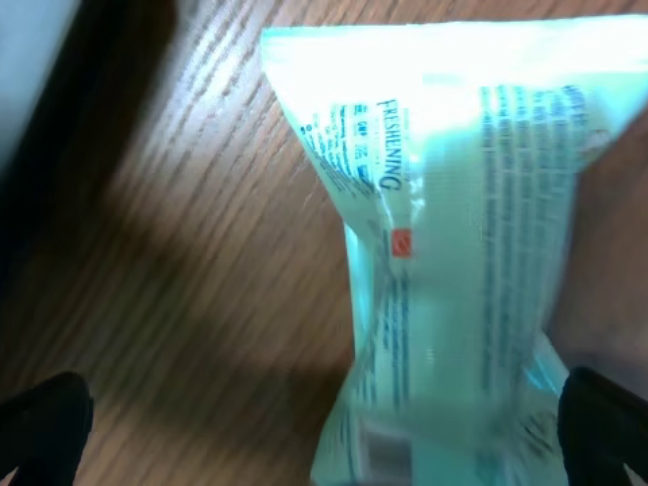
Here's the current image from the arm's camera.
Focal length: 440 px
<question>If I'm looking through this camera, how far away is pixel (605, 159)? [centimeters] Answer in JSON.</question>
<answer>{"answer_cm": 12.3}</answer>
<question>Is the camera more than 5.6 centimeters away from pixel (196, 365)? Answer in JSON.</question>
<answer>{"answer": true}</answer>
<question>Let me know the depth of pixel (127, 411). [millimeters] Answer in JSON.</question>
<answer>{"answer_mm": 137}</answer>
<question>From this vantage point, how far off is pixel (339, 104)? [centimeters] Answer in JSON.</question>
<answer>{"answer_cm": 9.6}</answer>
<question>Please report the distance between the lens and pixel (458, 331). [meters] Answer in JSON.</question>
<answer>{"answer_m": 0.094}</answer>
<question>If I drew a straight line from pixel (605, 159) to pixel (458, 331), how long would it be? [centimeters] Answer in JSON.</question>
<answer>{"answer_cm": 7.0}</answer>
